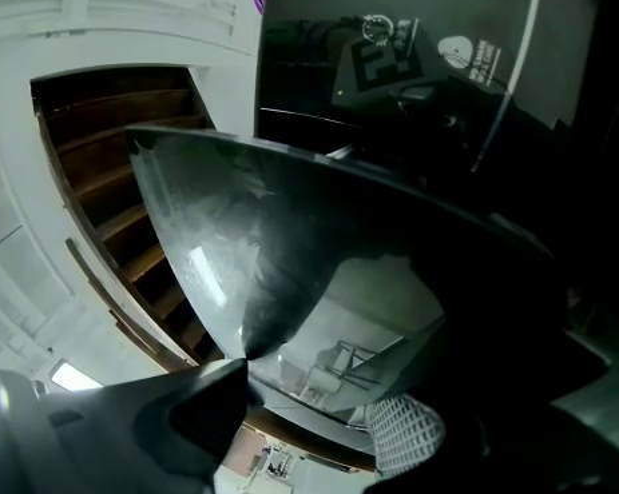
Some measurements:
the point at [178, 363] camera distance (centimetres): 122.2
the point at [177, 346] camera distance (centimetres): 105.2
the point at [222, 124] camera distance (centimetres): 152.7
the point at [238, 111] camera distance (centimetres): 146.0
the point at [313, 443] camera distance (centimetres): 98.4
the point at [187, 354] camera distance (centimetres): 106.9
